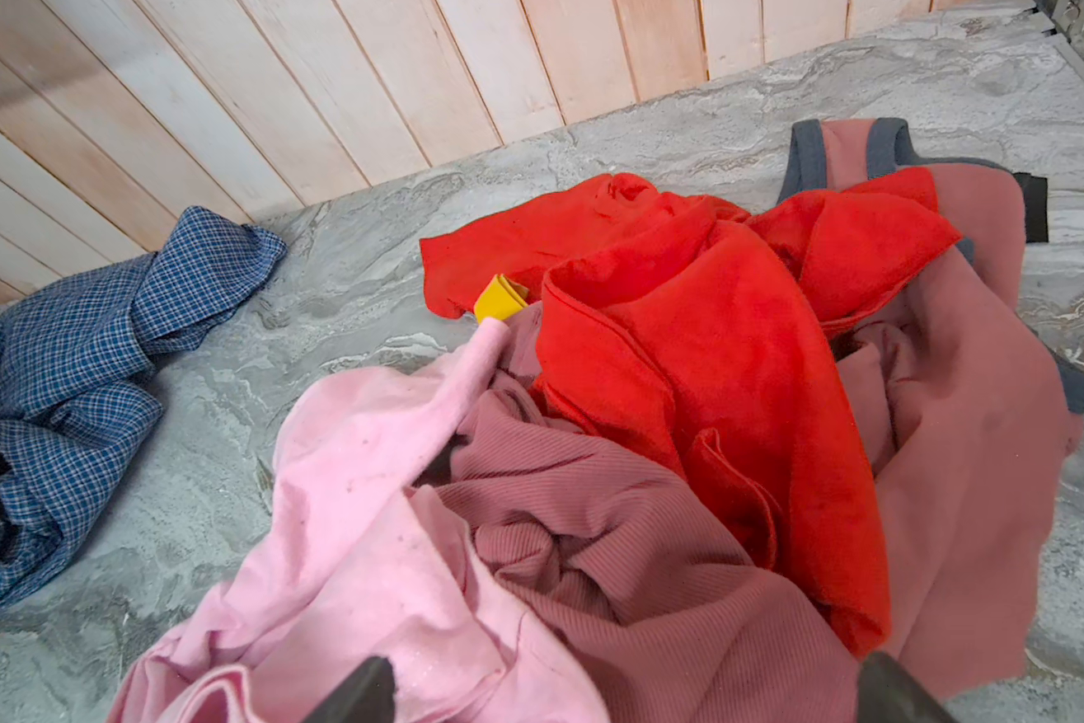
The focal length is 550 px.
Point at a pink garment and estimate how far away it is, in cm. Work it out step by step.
Position in the image: (724, 673)
Edge pixels: (608, 707), (748, 558)
Apparent size = √((748 - 608)² + (707 - 558)²) = 204 px
Physical size ≈ 6.6 cm
Distance = focal length · physical size / apparent size = 550 · 6.6 / 204 = 17.8 cm
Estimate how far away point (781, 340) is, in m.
0.232
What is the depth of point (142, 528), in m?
0.395
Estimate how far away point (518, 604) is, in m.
0.176
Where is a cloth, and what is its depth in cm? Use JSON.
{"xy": [43, 381], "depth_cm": 41.8}
